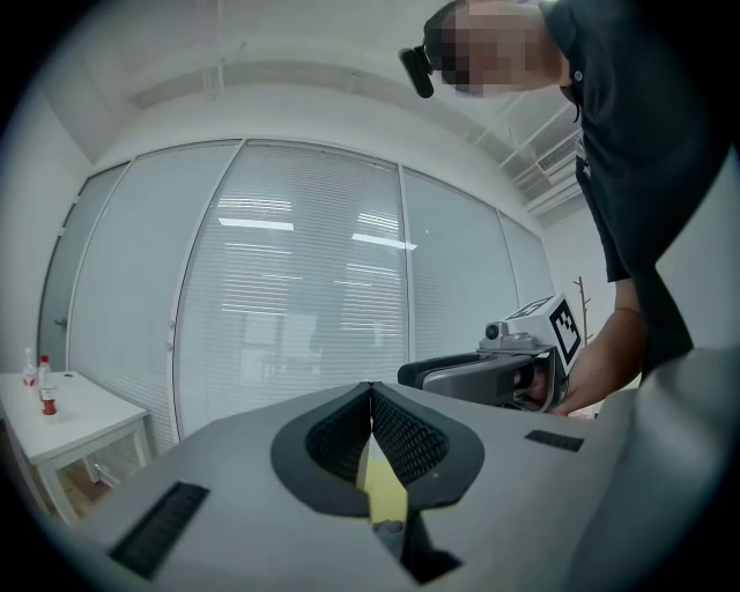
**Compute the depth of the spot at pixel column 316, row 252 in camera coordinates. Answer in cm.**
79 cm.

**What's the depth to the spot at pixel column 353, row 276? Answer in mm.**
821 mm.

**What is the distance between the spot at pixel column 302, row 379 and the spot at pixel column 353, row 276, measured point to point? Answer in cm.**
51 cm.

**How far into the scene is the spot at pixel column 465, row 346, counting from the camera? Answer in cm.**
94 cm.

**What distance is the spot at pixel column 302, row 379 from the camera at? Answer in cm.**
66 cm.

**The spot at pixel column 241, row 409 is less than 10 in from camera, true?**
No.

